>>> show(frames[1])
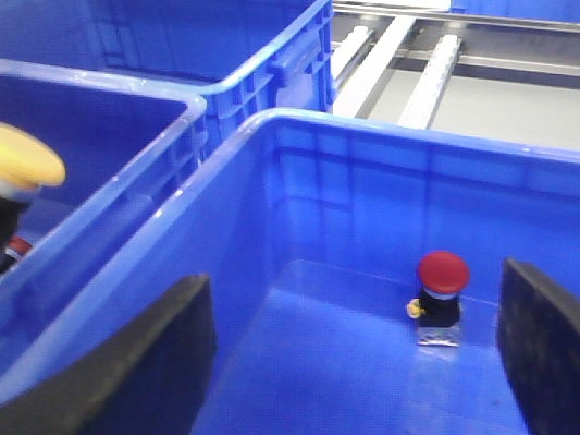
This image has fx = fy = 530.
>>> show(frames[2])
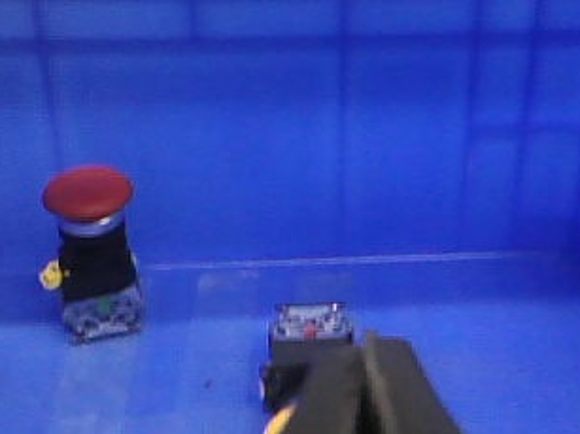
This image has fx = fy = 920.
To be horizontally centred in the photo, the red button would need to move right.
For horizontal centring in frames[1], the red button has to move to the left.
